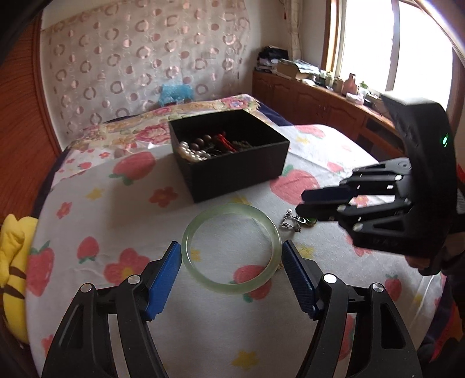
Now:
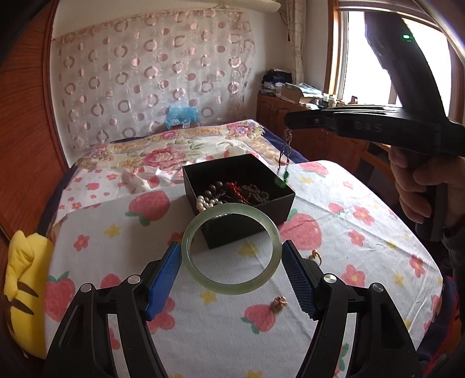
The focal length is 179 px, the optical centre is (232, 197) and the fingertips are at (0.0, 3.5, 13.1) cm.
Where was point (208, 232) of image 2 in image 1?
[193, 185]
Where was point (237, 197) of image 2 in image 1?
[226, 148]
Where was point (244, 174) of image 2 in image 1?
[235, 129]
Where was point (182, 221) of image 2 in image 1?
[167, 177]
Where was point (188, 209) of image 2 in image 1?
[174, 166]
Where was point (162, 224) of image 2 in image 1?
[145, 183]
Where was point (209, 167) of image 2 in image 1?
[198, 122]
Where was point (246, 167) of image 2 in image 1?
[237, 122]
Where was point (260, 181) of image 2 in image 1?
[252, 137]
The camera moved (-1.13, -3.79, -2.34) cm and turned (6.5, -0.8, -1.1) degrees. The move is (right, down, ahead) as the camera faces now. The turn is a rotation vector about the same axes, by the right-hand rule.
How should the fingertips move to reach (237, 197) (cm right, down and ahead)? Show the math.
Match in image 1: (226, 148)
Lens distortion: small
Corrected for the turn = (226, 148) rotated by (-6.5, 0.8, 1.1) degrees = (229, 169)
Disparity in y = 169 - 197 = -28 px
Pixels from centre = 169 - 197 = -28 px
Depth = (focal length * move down - pixels from centre * move ahead) / disparity = (179 * (-3.79) - (-28) * (-2.34)) / (-28) = (-678.41 - 65.52) / (-28) = -743.93 / (-28) = 26.6 cm
Right of the camera = (x - centre x) * depth / focal length = (237 - 232) * 26.6 / 179 = 0.7 cm
Down from the camera = (y - centre y) * depth / focal length = (197 - 197) * 26.6 / 179 = 0.0 cm
Offset = (right, down, depth) - fingertips = (0.7, 0.0, 26.6) - (0.0, 3.5, 13.1) = (0.7, -3.5, 13.5) cm
Between the fingers? no
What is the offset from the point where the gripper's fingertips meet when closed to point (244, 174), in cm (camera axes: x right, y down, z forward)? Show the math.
Match in image 1: (235, 129)
Lens distortion: too large to triangulate
Estimated depth: about 32.3 cm
Right of the camera: about 2.2 cm
Down from the camera: about -4.3 cm
Offset = (right, down, depth) - fingertips = (2.2, -4.3, 32.3) - (0.0, 3.5, 13.1) = (2.2, -7.8, 19.2) cm
Between the fingers? no
